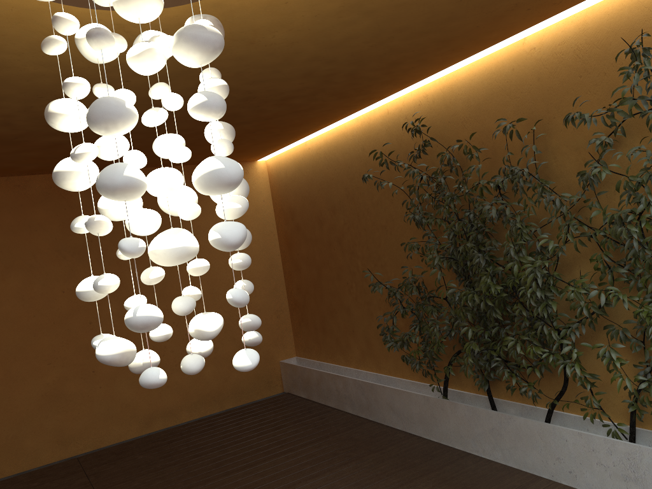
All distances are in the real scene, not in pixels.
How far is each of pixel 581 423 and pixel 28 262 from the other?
535 cm

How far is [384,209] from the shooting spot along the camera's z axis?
539cm

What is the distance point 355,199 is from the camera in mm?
5767

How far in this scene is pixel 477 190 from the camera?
4.36 m

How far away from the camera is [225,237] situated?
1.66 metres

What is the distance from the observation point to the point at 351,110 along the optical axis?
206 inches

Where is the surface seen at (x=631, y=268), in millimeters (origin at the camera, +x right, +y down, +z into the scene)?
(1847, 144, 3408)

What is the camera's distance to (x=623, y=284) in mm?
3466

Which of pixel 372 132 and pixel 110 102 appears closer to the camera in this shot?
pixel 110 102

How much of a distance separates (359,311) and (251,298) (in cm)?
173

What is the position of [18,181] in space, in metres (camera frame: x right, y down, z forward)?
(-3.21, -0.66, 5.88)

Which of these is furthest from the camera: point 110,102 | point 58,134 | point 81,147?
point 58,134

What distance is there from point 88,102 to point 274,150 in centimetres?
314

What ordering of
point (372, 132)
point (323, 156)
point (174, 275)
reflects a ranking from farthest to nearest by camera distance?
point (174, 275), point (323, 156), point (372, 132)

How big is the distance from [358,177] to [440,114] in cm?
130

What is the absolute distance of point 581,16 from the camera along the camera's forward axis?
3.46 metres

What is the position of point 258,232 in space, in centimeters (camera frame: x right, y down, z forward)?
(-87, -15, 724)

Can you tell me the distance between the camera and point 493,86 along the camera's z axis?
4.10 meters

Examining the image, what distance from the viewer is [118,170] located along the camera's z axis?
5.10 feet

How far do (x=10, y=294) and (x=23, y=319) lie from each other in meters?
0.28

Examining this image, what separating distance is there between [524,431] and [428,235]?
1641 millimetres

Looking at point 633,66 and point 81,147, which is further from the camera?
point 633,66

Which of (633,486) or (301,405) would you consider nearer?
(633,486)
